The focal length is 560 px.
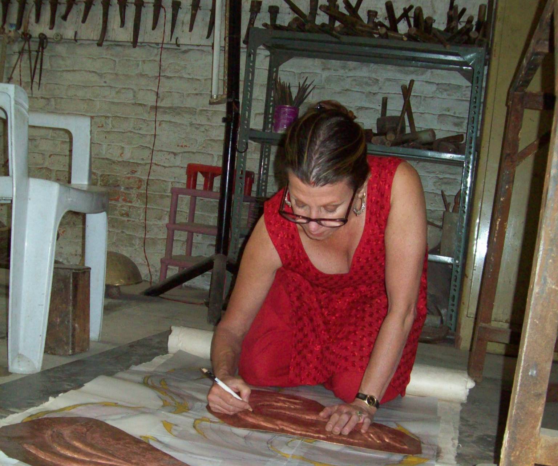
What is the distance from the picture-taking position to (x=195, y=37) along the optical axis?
3.89m

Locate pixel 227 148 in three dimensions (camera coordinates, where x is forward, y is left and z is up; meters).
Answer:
(2.91, 0.26, 0.44)

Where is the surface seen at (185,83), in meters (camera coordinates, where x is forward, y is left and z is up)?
(3.99, 0.67, 1.06)

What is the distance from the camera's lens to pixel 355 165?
4.53ft

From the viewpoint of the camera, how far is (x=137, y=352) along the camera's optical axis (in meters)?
2.03

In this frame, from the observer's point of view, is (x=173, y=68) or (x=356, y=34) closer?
(x=356, y=34)

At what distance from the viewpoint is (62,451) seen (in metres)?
1.19

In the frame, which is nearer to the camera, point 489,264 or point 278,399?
point 278,399

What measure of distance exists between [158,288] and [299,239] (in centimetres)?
150

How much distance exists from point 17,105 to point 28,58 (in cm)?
291

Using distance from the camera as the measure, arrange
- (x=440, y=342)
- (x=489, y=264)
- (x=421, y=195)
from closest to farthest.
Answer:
(x=421, y=195) → (x=489, y=264) → (x=440, y=342)

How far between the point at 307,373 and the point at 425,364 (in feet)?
2.32

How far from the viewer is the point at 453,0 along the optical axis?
134 inches

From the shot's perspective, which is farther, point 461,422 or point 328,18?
point 328,18

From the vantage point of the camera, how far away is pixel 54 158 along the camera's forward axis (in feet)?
13.9

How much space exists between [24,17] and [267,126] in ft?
6.67

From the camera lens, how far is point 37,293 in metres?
1.71

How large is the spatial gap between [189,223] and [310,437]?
2491mm

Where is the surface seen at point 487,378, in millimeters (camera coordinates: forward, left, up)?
(2211, -821, -571)

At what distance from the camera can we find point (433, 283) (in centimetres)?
326

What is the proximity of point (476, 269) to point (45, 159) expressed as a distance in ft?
10.5

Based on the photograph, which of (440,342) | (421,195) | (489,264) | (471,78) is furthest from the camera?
(471,78)

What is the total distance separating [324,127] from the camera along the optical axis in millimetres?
1345
